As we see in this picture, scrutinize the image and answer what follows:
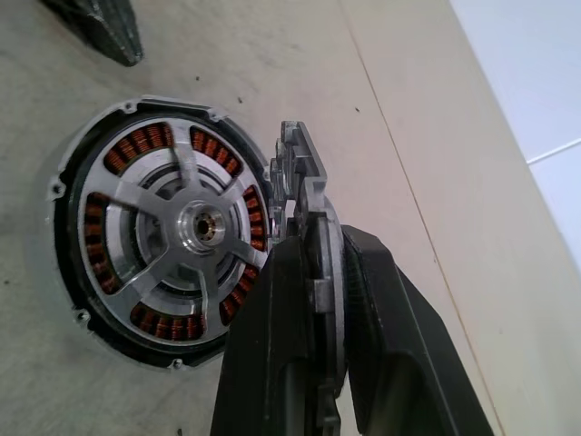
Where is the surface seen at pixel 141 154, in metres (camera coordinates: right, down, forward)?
(-0.058, -0.025, 0.143)

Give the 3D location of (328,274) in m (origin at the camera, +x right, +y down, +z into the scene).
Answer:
(0.008, 0.011, 0.070)

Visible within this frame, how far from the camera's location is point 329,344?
66 mm

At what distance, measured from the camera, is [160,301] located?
0.454 feet

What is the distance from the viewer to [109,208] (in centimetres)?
13.2

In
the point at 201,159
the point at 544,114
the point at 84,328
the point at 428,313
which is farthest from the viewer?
the point at 544,114

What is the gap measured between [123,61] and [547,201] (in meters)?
0.599

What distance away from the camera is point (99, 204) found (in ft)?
0.425

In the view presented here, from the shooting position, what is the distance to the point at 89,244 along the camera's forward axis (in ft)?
0.411

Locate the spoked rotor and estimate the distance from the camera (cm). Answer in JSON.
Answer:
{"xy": [195, 227], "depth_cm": 14.6}

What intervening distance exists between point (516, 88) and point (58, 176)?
0.649 meters

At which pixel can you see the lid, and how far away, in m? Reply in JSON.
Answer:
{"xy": [305, 195], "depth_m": 0.082}

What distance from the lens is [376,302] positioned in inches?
2.47

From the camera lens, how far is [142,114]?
146 mm

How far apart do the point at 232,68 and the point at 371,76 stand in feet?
0.580

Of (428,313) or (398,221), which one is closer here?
(428,313)

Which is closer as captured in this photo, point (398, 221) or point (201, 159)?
point (201, 159)

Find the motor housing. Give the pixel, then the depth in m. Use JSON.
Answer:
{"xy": [145, 236], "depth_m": 0.140}

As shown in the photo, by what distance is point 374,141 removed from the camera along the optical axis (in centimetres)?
32.1

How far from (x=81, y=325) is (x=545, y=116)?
64.8 centimetres
